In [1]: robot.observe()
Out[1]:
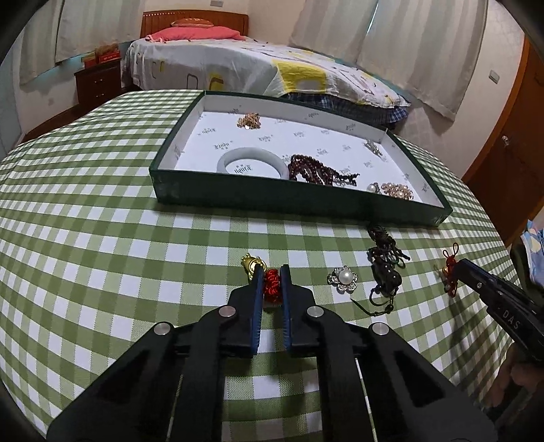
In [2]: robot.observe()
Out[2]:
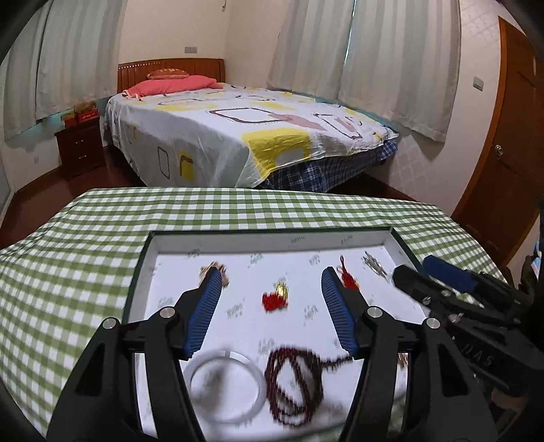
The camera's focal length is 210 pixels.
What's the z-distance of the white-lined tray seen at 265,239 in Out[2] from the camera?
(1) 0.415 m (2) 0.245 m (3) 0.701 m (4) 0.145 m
2
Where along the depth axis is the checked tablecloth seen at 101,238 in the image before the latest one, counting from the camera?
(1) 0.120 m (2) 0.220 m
1
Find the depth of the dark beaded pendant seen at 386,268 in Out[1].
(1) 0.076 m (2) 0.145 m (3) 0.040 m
2
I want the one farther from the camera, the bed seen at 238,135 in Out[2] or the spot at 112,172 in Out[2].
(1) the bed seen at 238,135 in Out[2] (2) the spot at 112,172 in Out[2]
2
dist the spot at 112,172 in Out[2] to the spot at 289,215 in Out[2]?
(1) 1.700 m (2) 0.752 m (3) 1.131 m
1
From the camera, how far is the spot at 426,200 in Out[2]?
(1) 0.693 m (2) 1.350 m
2
